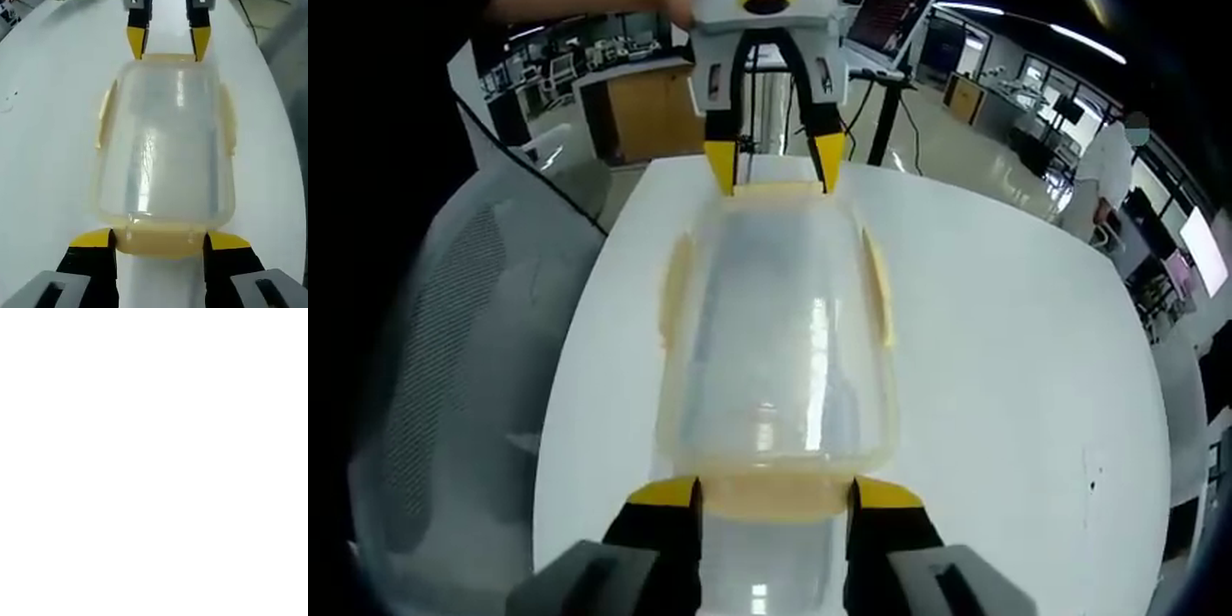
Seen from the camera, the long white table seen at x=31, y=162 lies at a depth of 0.274 meters.
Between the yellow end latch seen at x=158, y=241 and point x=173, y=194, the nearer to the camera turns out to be the yellow end latch seen at x=158, y=241.
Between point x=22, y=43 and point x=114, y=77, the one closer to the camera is point x=114, y=77.
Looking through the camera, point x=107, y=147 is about 0.215 meters away.
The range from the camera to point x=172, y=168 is 0.202 meters.
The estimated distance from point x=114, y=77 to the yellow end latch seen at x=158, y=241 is 0.301 meters.
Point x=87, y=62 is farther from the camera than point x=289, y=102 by 0.096 meters.
